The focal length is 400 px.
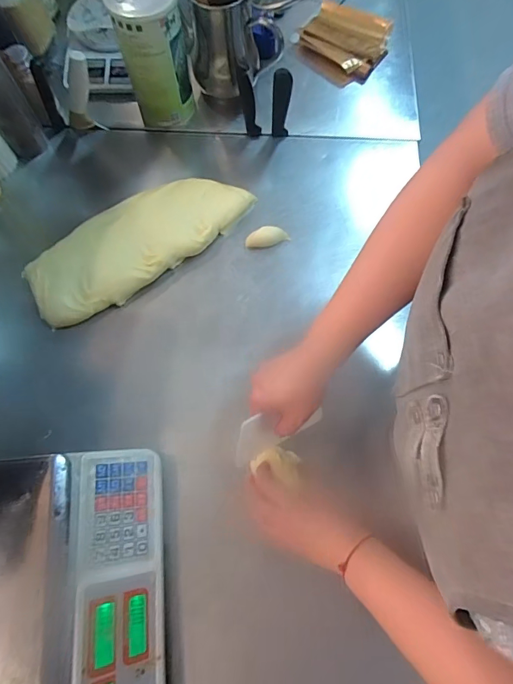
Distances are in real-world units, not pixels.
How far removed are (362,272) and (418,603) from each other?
0.308 metres

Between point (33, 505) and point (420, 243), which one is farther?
point (33, 505)

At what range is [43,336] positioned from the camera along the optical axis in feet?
1.919

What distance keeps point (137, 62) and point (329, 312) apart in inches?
19.31

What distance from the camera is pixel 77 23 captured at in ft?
2.176

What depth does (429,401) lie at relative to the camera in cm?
25.5

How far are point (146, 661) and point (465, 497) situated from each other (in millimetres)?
424

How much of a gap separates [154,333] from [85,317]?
102 mm

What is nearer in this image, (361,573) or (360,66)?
(361,573)

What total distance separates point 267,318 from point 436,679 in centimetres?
44.9

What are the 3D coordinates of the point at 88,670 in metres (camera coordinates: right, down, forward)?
(-0.171, 0.333, 0.406)

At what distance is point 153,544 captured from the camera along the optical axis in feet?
1.592

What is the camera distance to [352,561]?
423mm

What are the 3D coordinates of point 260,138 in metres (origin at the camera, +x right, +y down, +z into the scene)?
(0.006, -0.363, 0.715)

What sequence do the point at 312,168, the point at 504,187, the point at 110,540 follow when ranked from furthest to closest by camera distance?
the point at 312,168
the point at 110,540
the point at 504,187

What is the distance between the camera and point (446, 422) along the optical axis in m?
0.235

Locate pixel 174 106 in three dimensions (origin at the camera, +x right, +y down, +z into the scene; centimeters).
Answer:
(-13.7, -39.4, 66.9)

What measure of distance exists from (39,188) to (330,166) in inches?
20.13

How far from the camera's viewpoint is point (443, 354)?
0.243 meters

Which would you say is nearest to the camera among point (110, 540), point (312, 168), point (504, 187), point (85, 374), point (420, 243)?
point (504, 187)

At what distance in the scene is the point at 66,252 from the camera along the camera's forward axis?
584mm

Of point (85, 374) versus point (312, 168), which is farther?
point (312, 168)

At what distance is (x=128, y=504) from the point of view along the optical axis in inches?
18.98
